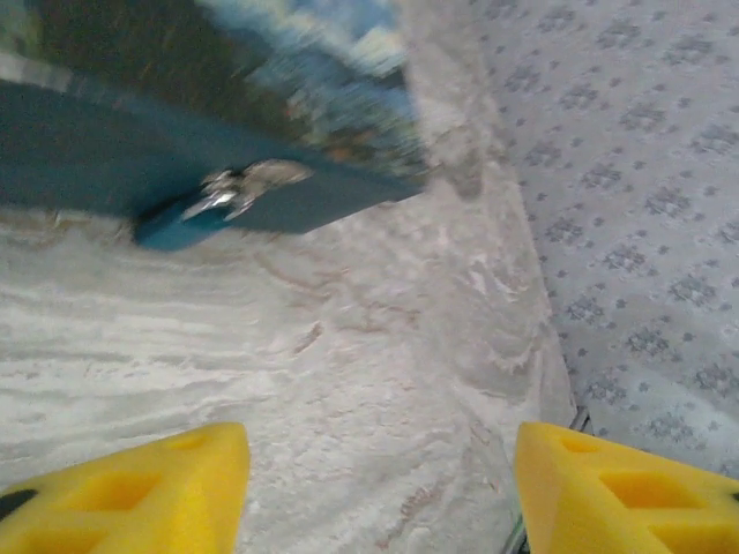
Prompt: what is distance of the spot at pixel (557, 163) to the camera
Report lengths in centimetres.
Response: approx. 64.8 cm

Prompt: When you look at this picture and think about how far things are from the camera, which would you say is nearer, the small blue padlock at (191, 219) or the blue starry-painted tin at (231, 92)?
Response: the blue starry-painted tin

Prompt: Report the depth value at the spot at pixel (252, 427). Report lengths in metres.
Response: approx. 0.188 m

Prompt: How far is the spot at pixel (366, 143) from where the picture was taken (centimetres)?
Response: approx. 16.9 cm

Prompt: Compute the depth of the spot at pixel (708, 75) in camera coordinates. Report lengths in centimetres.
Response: approx. 54.6 cm

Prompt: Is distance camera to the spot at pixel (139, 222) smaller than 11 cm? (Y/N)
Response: N

